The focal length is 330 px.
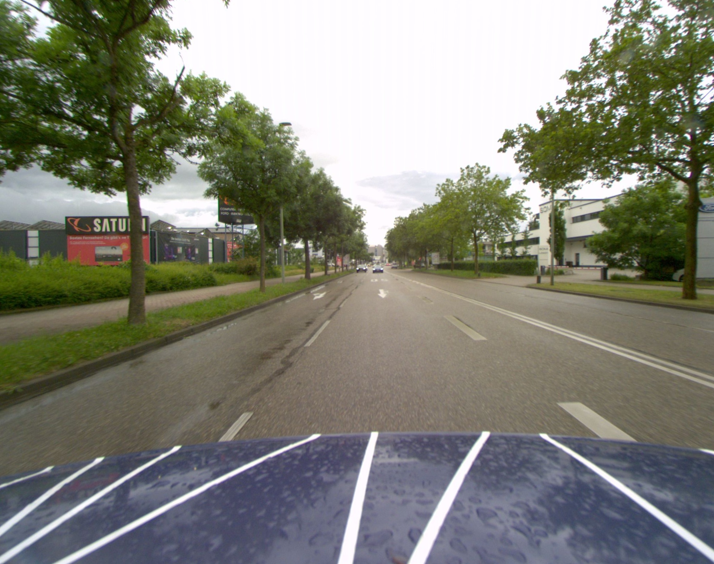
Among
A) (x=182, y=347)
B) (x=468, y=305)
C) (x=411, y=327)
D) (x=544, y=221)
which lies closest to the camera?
(x=182, y=347)

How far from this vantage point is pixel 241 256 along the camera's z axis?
38.4 meters

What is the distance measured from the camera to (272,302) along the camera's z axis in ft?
49.6

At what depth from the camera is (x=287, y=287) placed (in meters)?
19.7

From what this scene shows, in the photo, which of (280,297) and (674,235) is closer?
(280,297)

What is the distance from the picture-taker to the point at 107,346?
6.71 m

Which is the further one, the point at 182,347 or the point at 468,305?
the point at 468,305

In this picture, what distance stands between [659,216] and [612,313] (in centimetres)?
1467

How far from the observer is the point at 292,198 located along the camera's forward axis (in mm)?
17648

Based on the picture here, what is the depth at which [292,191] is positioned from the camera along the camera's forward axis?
15706mm

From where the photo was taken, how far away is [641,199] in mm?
20625

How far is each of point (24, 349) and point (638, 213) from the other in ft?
93.5

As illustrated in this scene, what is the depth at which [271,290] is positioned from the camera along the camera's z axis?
17802mm

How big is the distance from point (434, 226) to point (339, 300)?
28904 mm

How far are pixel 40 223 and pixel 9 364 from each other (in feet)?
131

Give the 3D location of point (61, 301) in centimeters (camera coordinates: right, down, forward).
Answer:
(-1043, 67, 1238)

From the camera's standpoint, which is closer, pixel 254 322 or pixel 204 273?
pixel 254 322

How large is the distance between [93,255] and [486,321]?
36.8 m

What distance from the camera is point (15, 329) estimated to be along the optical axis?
9.06 m

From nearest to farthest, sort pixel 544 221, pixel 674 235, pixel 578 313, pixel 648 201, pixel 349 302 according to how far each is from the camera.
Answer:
pixel 578 313 < pixel 349 302 < pixel 674 235 < pixel 648 201 < pixel 544 221

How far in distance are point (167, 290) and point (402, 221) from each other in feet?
183

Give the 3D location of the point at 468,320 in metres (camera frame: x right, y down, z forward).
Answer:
(3.19, 1.07, 9.18)

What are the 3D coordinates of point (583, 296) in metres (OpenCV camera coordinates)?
(11.37, 0.70, 15.83)
